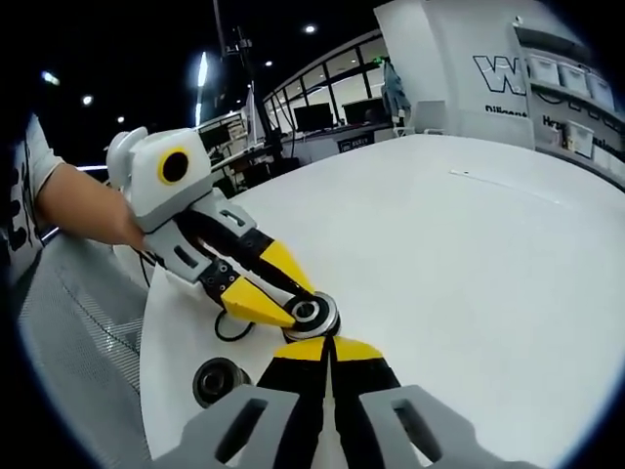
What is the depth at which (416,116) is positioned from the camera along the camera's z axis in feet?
6.17

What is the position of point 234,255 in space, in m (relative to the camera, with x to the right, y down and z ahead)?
(-0.068, 0.012, 0.151)

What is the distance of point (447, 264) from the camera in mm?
161

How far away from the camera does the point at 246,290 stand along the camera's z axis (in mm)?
124

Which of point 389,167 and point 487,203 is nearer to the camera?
point 487,203

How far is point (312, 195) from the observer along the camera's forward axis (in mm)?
392

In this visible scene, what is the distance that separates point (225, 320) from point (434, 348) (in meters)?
0.17

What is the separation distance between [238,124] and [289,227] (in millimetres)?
5062

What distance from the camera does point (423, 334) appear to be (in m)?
0.12

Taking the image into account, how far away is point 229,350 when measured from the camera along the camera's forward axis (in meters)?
0.14

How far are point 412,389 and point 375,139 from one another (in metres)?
2.30

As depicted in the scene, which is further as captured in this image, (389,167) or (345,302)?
(389,167)

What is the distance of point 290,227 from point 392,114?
2.23 metres

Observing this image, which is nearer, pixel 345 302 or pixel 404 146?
pixel 345 302

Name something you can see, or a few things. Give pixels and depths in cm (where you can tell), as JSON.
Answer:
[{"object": "small metal wheel", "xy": [311, 315], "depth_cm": 13.3}, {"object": "loose black rubber ring", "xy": [232, 327]}]

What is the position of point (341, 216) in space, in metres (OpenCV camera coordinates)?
(0.028, -0.033, 0.288)

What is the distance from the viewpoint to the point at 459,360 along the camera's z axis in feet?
0.30

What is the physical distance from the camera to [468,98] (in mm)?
1418
